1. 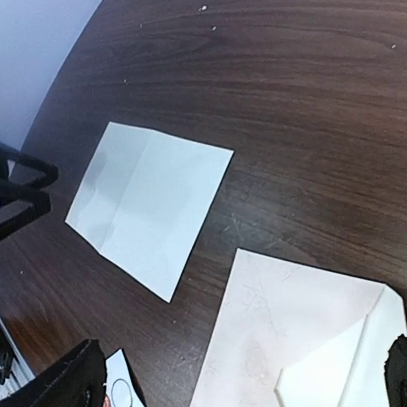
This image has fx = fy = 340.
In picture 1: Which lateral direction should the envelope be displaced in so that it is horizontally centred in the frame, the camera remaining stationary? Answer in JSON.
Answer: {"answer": "left"}
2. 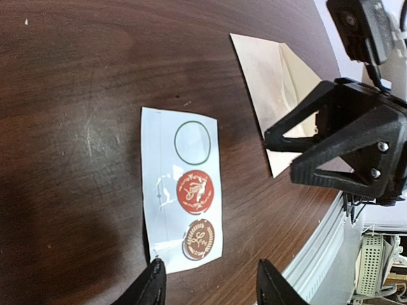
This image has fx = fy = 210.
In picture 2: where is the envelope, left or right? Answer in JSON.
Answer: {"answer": "right"}
